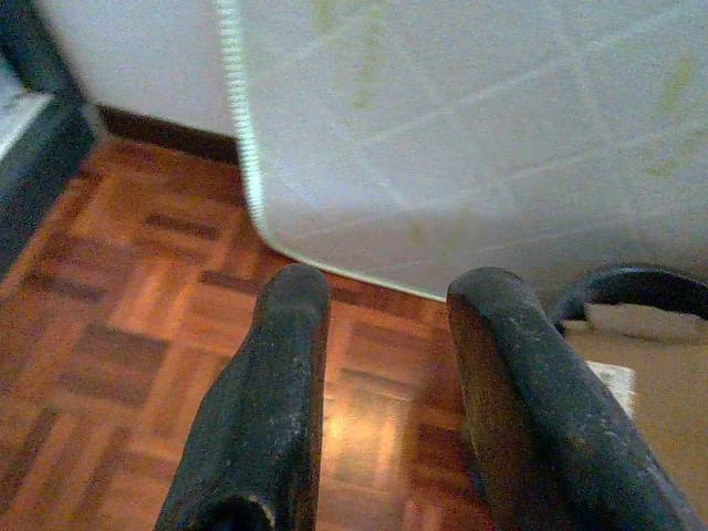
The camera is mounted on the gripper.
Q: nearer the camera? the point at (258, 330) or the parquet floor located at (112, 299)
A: The point at (258, 330)
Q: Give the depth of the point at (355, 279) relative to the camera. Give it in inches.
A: 27.6 inches
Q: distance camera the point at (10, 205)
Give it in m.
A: 0.643 metres
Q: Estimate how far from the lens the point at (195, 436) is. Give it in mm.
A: 60 millimetres
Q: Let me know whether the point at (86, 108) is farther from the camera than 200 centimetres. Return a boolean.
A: False
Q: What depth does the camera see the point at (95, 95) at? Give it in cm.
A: 72.5 centimetres
